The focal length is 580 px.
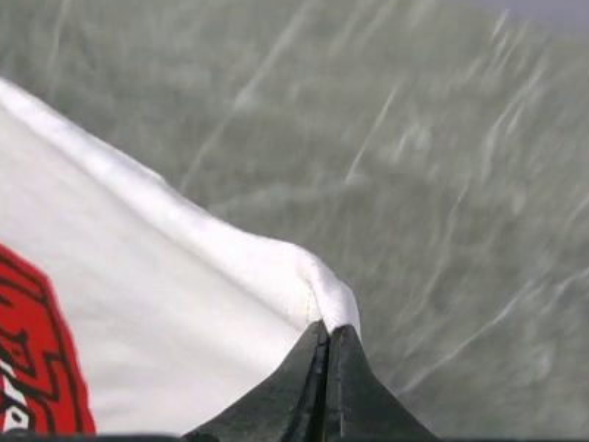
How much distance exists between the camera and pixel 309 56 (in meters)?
0.530

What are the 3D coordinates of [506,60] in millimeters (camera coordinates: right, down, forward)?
(191, -144, 515)

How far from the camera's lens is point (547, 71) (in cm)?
51.0

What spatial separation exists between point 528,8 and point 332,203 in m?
0.257

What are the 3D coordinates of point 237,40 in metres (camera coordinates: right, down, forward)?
(-0.050, -0.161, 0.539)

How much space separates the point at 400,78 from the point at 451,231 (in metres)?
0.146

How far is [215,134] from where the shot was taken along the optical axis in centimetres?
51.5

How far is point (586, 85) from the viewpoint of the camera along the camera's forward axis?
503 millimetres

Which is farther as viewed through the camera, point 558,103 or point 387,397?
point 558,103

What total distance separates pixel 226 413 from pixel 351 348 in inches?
1.58

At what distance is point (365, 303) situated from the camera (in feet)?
1.520

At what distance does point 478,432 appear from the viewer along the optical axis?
1.409 ft

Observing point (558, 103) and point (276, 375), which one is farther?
point (558, 103)

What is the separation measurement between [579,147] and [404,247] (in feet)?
0.590

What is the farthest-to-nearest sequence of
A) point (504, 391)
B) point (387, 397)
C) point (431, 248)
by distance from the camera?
point (431, 248) > point (504, 391) > point (387, 397)

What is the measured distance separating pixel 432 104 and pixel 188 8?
0.239 m

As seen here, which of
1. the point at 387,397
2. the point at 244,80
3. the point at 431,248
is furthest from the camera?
the point at 244,80

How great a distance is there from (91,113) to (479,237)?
0.351 metres

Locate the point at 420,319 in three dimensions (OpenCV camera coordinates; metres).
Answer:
(0.102, 0.079, 0.456)

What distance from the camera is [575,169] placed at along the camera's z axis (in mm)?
483

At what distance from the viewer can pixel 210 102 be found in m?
0.524

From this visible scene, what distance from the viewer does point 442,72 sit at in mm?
516

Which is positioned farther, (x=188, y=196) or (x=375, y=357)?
(x=188, y=196)
